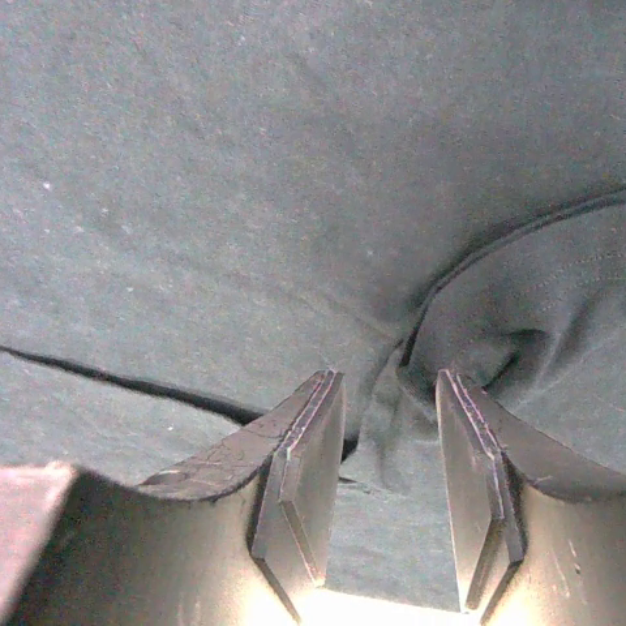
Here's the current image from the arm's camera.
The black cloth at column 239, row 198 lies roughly 66 millimeters from the fingertips.
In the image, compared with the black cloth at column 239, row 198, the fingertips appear lower.
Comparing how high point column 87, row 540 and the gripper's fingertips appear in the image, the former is lower.
